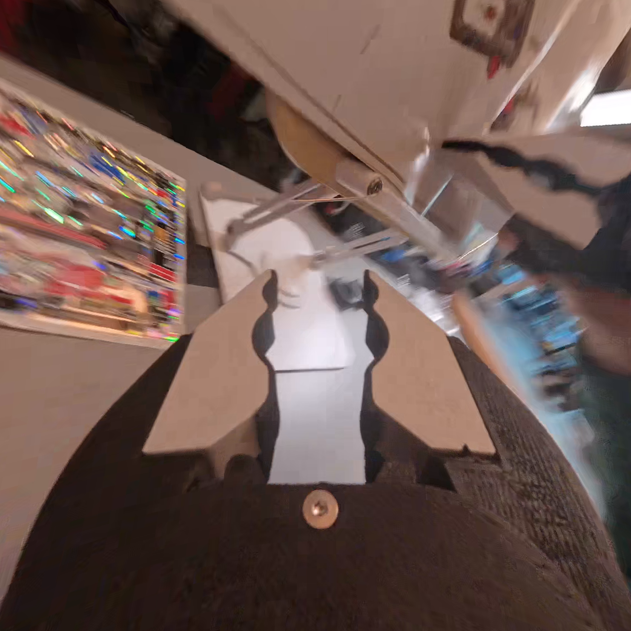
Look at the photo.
(1) Distance from the glittering sticker sheet at column 66, row 249 to the instruction booklet at column 311, row 336 in inches? Number only.
Solution: 8.7
(2) Can you tell how far the glittering sticker sheet at column 66, row 249 is from the camera in inches? Number only.
Solution: 7.9
(3) Ranking the instruction booklet at column 311, row 336 and the grey table at column 38, row 390 by distance from the camera, which comes out farther?
Solution: instruction booklet
(4) Is pixel column 554, row 538 or is pixel column 42, row 123 the farther one from the camera?
Solution: pixel column 42, row 123
